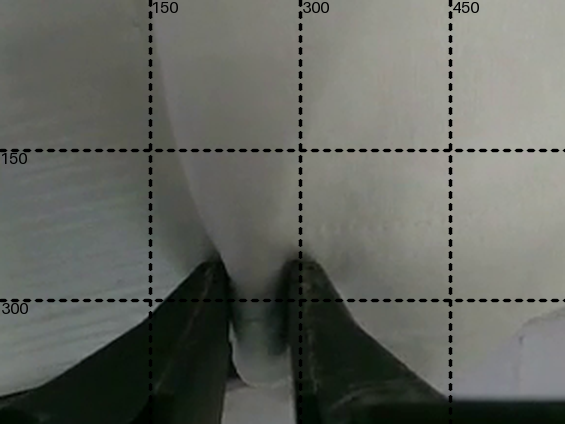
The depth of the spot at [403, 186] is 138 mm.
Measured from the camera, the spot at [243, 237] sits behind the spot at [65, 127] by 20 mm.
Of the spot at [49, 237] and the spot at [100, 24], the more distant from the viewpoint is the spot at [49, 237].
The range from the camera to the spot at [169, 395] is 82 mm.
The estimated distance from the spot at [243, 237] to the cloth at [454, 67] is 47 mm.
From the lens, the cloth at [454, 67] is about 126 mm away.
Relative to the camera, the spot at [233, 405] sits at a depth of 172 mm.
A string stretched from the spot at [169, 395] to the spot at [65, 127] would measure 52 mm.
